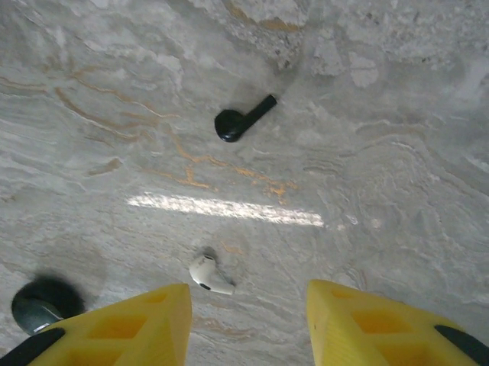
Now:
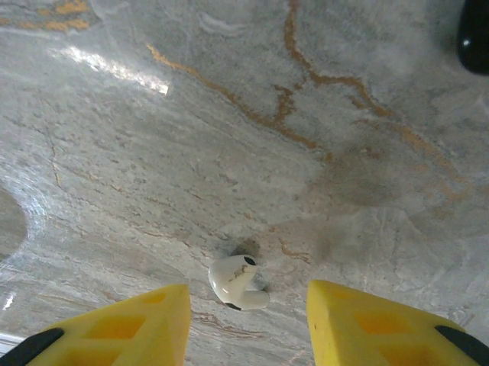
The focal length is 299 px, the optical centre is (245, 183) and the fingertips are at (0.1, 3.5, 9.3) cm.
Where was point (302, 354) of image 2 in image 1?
[289, 348]
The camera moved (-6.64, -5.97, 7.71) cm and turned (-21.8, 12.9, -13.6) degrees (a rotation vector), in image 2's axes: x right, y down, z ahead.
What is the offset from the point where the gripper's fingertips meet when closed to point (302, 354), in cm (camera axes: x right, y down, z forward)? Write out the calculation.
Match in image 1: (289, 348)
Lens distortion: small
Without the rotation = (289, 348) rotated by (21.8, -12.9, 13.6) degrees = (197, 218)
Parallax in y = 218 - 354 = -136 px
Pixels from centre = 218 - 183 = 35 px
Depth = (focal length * move down - pixels from centre * move ahead) / parallax = (299 * (-5.97) - 35 * 7.71) / (-136) = (-1785.03 - 269.85) / (-136) = -2054.88 / (-136) = 15.1 cm
Right of the camera = (x - centre x) * depth / focal length = (302 - 245) * 15.1 / 299 = 2.9 cm
Down from the camera = (y - centre y) * depth / focal length = (354 - 183) * 15.1 / 299 = 8.6 cm
Offset = (right, down, depth) - fingertips = (2.9, 8.6, 15.1) - (0.1, 3.5, 9.3) = (2.8, 5.1, 5.8) cm
Would closing now pinch that exact spot? no
